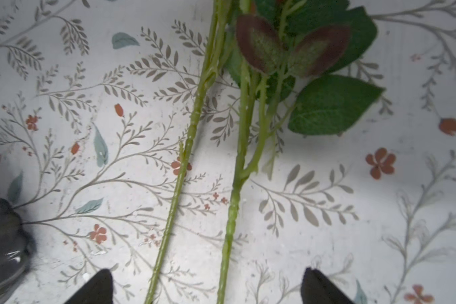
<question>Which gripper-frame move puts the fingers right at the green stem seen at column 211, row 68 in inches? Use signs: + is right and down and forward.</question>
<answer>(-0.1, -2.8, +3.2)</answer>
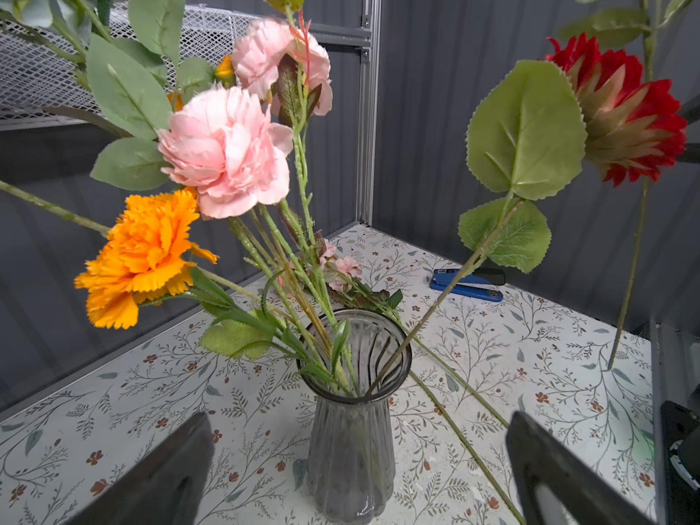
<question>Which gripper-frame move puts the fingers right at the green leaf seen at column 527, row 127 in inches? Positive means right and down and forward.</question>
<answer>(+4.1, -2.8, +5.4)</answer>
